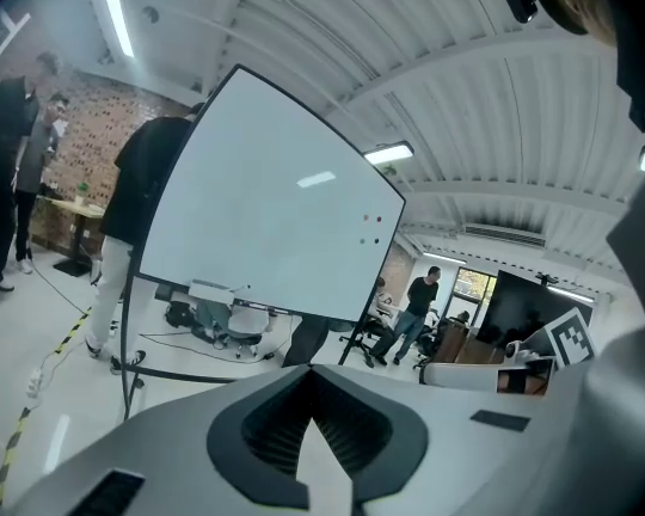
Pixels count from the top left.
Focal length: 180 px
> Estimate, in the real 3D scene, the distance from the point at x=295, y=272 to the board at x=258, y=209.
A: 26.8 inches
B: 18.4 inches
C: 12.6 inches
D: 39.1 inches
C: 12.6 inches
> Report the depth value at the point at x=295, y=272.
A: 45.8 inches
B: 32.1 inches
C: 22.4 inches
B: 32.1 inches
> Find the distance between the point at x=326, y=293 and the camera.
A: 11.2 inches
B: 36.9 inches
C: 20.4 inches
B: 36.9 inches
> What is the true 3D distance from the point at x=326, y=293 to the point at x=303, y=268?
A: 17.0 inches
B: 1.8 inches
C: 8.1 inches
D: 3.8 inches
C: 8.1 inches
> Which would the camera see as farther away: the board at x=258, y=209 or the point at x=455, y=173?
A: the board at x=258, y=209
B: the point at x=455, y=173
B: the point at x=455, y=173
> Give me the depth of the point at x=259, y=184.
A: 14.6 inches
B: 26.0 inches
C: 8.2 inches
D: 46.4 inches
B: 26.0 inches
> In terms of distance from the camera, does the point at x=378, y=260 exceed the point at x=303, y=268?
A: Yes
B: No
A: Yes
